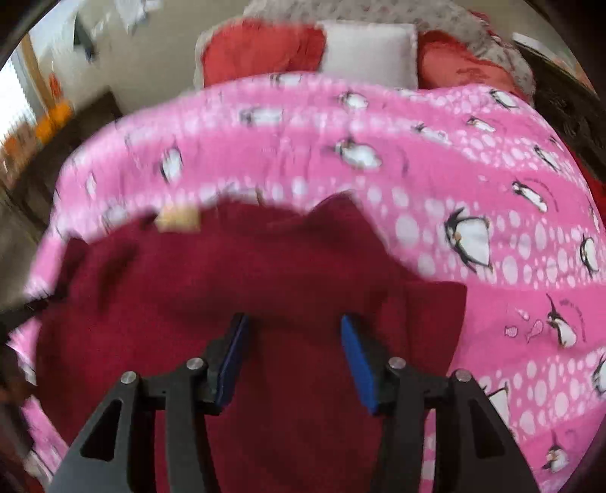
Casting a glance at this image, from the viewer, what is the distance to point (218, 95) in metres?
0.278

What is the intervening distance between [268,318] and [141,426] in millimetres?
82

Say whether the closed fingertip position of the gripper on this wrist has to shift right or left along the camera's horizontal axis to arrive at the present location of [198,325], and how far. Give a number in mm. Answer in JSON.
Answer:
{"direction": "left", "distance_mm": 53}

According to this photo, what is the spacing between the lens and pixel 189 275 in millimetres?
126

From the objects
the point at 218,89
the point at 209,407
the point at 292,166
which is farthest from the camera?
the point at 218,89

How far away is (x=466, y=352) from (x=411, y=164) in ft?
0.478

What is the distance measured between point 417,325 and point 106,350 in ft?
0.627

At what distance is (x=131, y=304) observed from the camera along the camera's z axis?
124mm

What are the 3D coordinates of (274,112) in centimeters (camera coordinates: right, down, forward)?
(-2.0, -16.7, 22.5)

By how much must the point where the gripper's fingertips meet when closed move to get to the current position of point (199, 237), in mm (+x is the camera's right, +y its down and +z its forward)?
(-61, -50, 13)

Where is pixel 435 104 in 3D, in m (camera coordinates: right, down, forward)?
(0.211, -0.227, 0.234)

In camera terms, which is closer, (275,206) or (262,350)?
(262,350)

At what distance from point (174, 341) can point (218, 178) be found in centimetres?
13.8

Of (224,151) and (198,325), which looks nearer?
(198,325)

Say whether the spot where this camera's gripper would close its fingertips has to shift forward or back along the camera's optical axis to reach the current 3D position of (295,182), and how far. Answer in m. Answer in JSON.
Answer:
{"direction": "forward", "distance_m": 0.038}

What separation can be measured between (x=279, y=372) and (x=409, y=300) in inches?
3.17

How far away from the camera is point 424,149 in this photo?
0.164m

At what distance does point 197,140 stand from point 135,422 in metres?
0.242

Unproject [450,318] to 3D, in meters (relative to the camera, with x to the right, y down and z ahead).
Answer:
(0.090, 0.034, 0.107)

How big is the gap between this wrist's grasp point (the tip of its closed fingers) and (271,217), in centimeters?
7.0

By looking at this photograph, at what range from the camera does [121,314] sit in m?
0.121

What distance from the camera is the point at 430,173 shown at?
0.153m

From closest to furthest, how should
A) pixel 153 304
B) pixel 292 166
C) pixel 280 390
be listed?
pixel 280 390 → pixel 153 304 → pixel 292 166

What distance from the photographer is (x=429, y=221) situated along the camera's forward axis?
0.142m

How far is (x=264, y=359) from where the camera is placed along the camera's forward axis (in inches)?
4.27

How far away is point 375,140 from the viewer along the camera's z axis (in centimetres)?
17.6
